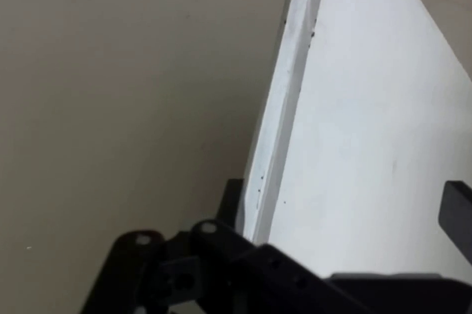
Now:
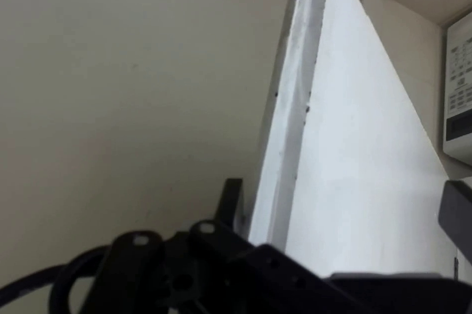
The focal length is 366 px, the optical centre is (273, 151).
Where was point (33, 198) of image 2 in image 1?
[114, 129]
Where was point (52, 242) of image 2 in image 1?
[130, 164]
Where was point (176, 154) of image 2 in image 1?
[225, 93]
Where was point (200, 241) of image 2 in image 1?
on the gripper
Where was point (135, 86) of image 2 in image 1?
[189, 34]
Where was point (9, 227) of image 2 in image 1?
[99, 151]
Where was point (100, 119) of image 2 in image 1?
[161, 64]
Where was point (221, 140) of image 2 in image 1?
[265, 81]
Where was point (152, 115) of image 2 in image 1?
[204, 60]
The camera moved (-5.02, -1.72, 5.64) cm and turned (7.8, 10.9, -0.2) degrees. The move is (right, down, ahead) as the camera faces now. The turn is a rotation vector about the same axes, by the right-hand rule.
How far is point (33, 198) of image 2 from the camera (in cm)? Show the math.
Match in image 1: (114, 129)
Lens distortion: small
Without the rotation = (114, 129) rotated by (-7.8, -10.9, 0.2) degrees = (22, 179)
Disparity in y = 179 - 198 = -19 px
Pixels from centre = 179 - 151 = 28 px
Depth = (focal length * move down - pixels from centre * move ahead) / disparity = (366 * (-1.72) - 28 * 5.64) / (-19) = (-629.52 - 157.92) / (-19) = -787.44 / (-19) = 41.4 cm
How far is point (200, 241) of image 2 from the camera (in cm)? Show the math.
Match in image 1: it moves with the camera, so can't triangulate
Depth by eye: about 10.8 cm
